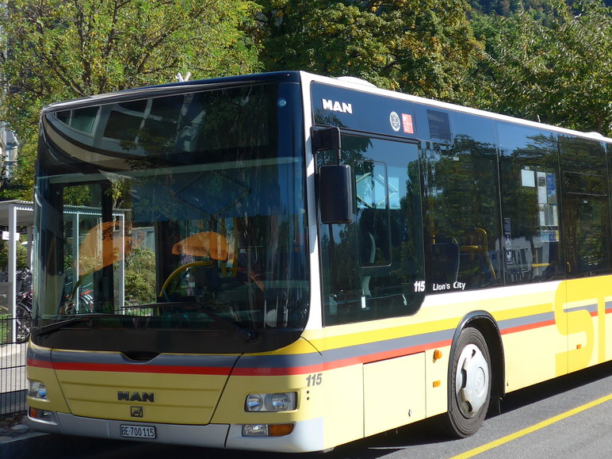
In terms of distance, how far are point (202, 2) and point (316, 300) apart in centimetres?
1101

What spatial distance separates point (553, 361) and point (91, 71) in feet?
30.3

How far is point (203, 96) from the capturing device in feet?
22.4

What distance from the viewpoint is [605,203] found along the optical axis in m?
11.2

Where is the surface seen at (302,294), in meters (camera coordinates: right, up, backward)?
(-0.02, -0.45, -6.29)

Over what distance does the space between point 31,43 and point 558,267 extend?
10140mm

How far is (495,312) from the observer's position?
8.56 meters

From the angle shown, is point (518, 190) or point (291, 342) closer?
point (291, 342)

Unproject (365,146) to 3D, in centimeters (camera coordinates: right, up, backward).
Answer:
(47, 66, -717)

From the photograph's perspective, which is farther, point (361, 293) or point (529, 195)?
point (529, 195)

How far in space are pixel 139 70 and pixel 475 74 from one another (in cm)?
1671

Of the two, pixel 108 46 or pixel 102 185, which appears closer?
pixel 102 185

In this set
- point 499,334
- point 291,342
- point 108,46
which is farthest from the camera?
point 108,46

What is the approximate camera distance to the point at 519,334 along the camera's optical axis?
892cm

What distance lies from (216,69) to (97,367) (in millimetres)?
11420

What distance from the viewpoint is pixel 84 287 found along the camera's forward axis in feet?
23.6

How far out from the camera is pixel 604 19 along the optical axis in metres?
24.8

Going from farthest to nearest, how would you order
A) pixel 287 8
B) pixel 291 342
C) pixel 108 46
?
1. pixel 287 8
2. pixel 108 46
3. pixel 291 342

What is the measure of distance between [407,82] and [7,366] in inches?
1013

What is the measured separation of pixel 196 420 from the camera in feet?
21.3

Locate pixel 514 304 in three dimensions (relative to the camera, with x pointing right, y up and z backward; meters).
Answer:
(2.05, -0.74, -8.89)

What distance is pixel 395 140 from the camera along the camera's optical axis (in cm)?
753

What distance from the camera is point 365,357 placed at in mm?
6818
